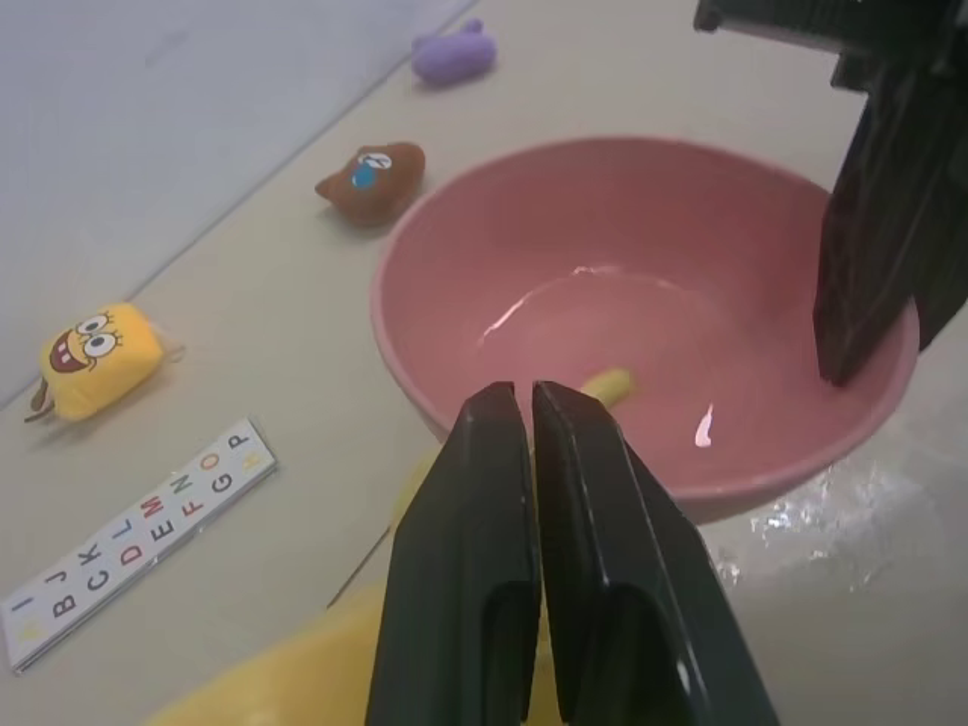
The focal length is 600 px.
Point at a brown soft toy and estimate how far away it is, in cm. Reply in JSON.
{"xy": [378, 182], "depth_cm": 51.5}
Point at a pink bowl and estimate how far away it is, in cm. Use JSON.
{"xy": [654, 257], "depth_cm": 21.2}
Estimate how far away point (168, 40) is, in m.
0.529
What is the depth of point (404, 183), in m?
0.526
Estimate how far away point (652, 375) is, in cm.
19.1
